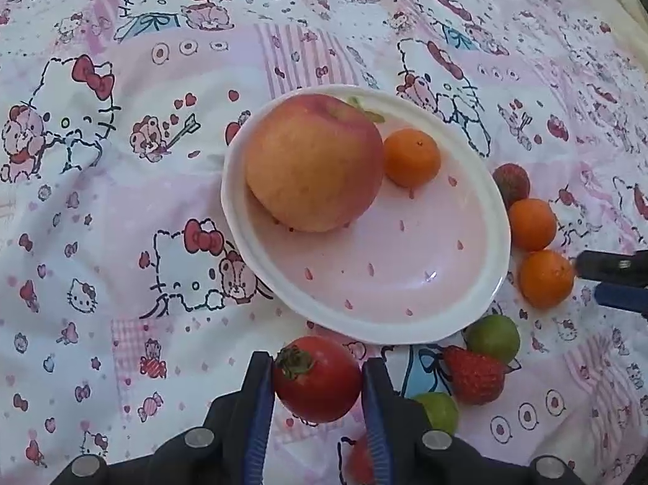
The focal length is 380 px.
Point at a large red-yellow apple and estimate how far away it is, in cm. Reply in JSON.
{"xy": [315, 151], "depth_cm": 18.3}
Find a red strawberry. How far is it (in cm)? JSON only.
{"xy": [477, 375], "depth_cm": 19.5}
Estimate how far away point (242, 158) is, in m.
0.22
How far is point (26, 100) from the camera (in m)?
0.20
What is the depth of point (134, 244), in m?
0.19
